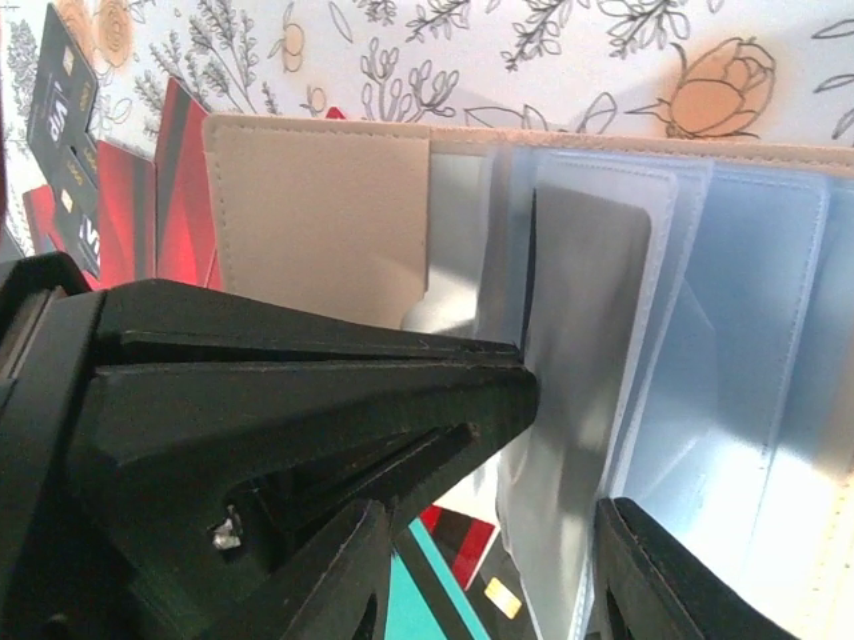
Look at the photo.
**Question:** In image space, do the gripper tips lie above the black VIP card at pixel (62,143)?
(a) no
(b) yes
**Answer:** a

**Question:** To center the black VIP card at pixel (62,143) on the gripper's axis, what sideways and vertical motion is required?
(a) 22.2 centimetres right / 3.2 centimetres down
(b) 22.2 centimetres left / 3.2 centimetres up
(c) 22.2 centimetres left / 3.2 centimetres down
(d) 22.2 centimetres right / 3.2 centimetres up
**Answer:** b

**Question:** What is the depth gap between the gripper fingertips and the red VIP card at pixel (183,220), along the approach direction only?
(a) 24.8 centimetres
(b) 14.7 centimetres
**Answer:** b

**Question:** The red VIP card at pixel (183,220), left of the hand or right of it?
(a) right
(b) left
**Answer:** b

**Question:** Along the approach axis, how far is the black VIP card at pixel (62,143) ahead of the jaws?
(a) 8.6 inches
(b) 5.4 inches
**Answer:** a

